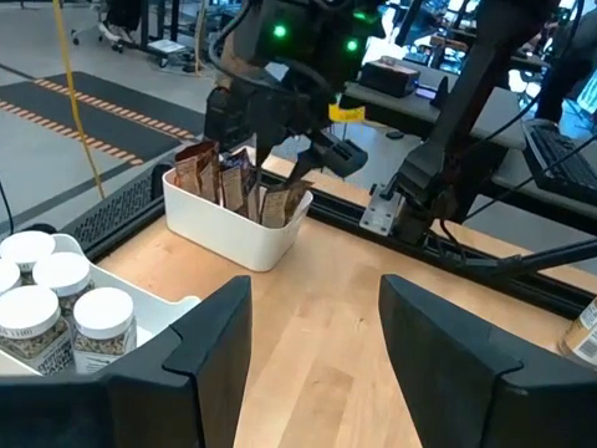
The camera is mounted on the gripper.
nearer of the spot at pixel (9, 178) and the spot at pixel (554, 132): The spot at pixel (554, 132).
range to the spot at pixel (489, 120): 36.7 inches.
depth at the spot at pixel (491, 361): 2.5 inches.
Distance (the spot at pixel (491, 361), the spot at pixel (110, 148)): 108.2 inches.
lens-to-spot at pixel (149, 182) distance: 26.0 inches.
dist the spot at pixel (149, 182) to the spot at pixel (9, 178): 72.2 inches.
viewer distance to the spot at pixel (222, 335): 2.9 inches.
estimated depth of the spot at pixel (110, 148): 97.4 inches.
